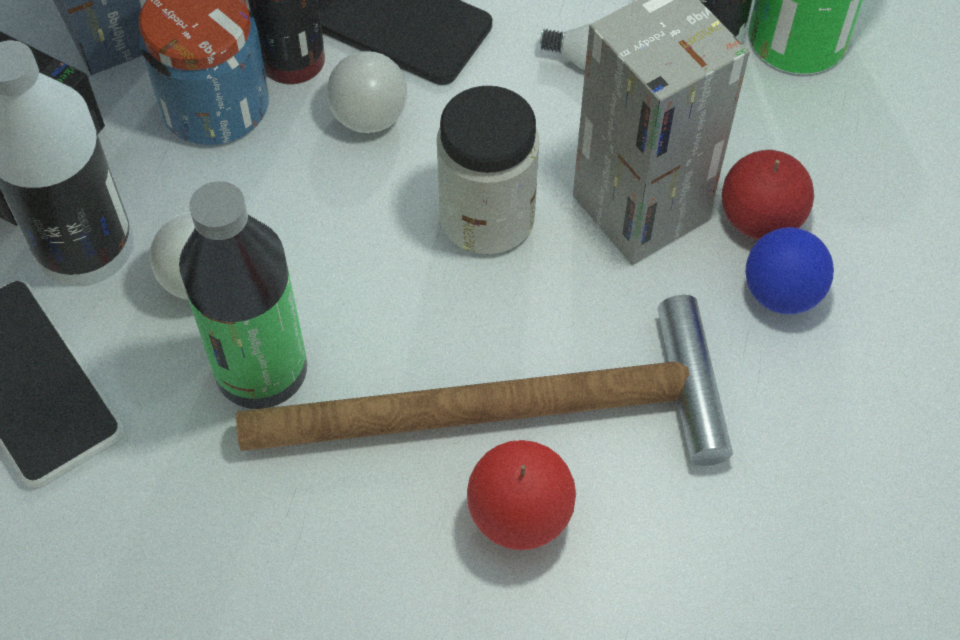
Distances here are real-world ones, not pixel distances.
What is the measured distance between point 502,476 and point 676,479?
127 millimetres

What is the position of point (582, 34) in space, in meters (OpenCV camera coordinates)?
(0.074, -0.205, 1.066)

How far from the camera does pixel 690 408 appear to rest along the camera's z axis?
0.93 metres

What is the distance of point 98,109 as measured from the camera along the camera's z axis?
41.19 inches

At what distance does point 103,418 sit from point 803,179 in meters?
0.48

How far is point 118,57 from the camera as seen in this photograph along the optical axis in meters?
1.09

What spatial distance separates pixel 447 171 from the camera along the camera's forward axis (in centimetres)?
94.2

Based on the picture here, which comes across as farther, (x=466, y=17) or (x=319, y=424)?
(x=466, y=17)

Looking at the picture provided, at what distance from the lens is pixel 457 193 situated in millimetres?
953

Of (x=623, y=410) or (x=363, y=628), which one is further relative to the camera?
(x=623, y=410)

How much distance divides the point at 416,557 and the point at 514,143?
0.26 m

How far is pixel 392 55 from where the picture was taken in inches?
42.80

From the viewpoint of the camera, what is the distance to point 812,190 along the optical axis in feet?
3.24

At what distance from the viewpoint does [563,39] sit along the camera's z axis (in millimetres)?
1074

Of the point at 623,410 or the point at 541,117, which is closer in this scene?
the point at 623,410

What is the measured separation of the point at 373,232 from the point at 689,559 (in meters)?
0.31

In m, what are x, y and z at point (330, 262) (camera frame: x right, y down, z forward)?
(-0.101, -0.039, 1.007)
